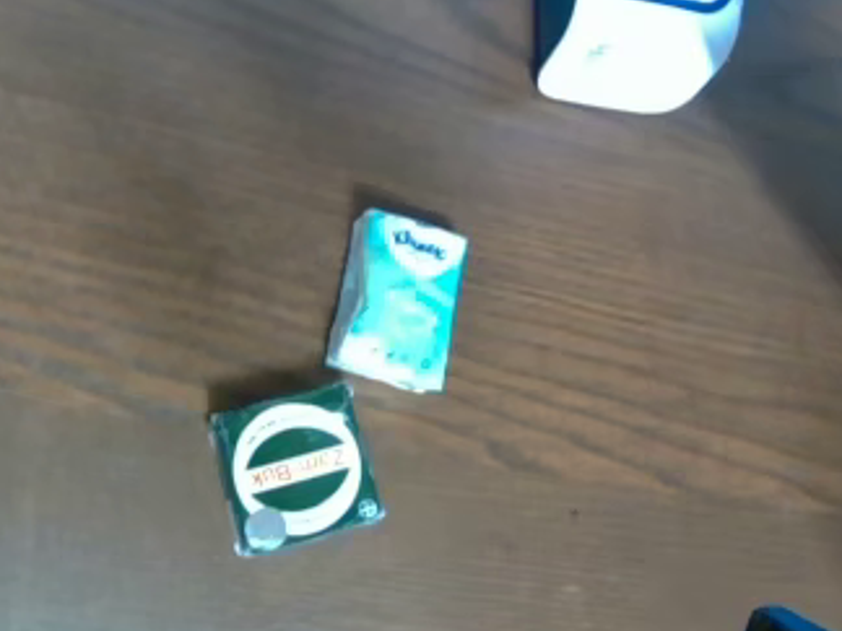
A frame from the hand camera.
[request] how wide is the teal packet near (401, 281), more than 9 cm? Reply YES or NO.
[reply] NO.
